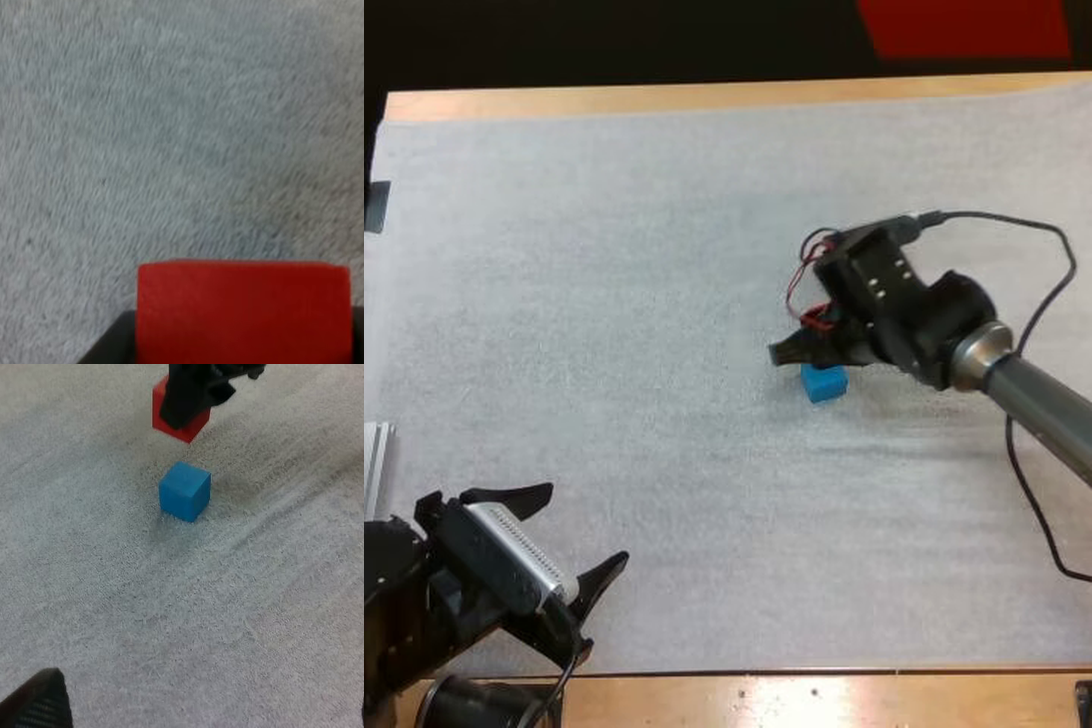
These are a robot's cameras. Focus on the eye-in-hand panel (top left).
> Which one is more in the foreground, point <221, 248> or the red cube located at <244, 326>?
the red cube located at <244, 326>
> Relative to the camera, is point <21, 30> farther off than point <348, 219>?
yes
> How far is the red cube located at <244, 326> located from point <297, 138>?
about 0.152m
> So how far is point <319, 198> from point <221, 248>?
about 0.047m
